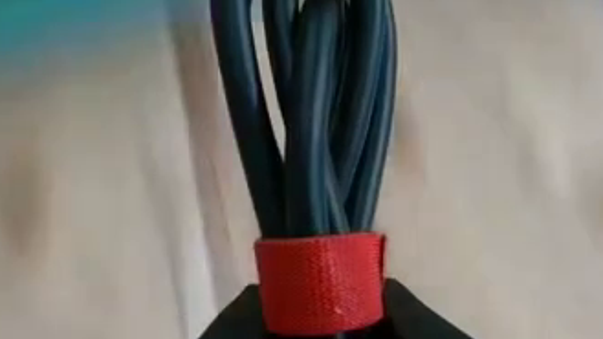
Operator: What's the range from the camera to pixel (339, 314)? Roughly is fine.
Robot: 0.08 m.
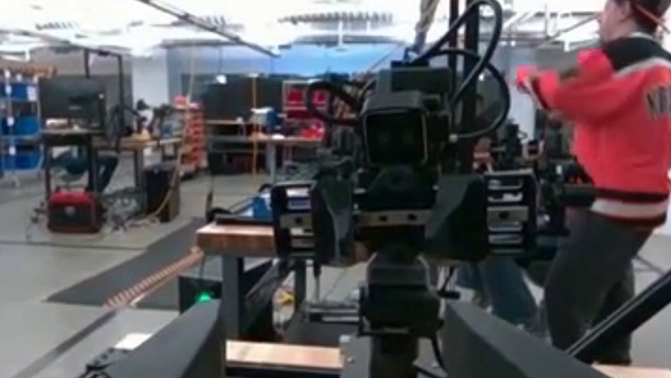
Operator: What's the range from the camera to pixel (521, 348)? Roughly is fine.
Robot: 0.09 m.
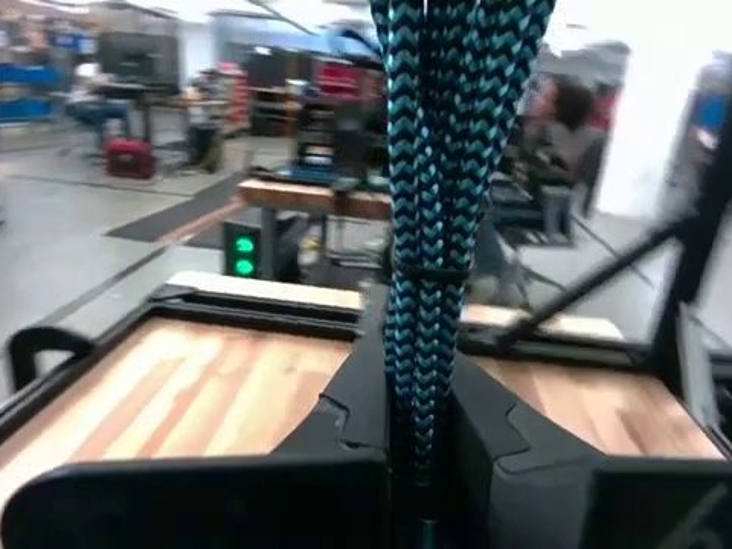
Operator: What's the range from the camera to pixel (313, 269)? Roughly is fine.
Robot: 2.57 m.
